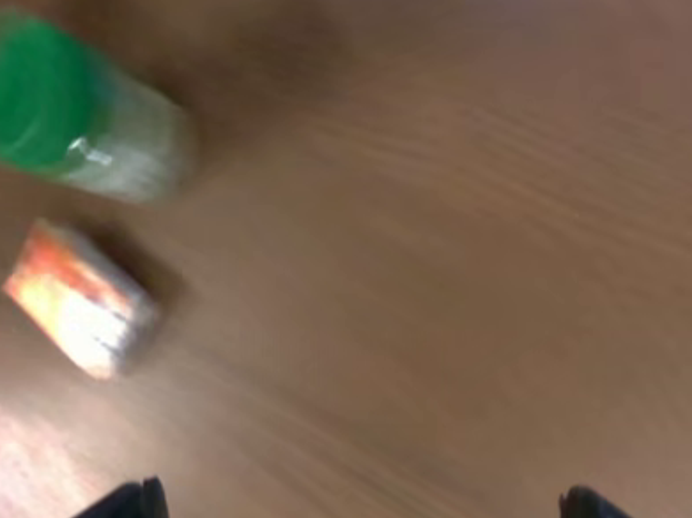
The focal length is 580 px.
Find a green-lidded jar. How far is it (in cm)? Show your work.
Position in the image: (55, 114)
Opposite edges: (37, 172), (102, 59)
Size in pixels = √((102 − 37)² + (172 − 59)²) = 130 px
Actual size ≈ 6.1 cm
Depth = focal length × actual size ÷ size in pixels = 580 × 6.1 ÷ 130 = 27.2 cm
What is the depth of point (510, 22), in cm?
25.7
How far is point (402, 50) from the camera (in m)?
0.275
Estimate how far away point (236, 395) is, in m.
0.308
